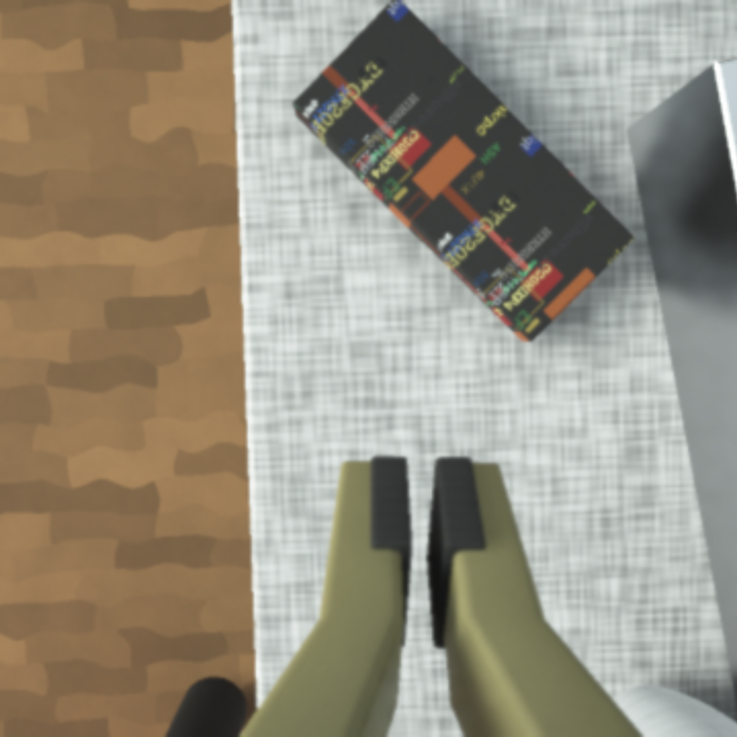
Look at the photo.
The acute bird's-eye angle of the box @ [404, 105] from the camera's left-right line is 45°.
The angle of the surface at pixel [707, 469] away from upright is 0°.
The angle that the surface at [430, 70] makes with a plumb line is 90°.
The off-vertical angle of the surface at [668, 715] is 7°.
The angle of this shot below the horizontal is 87°.
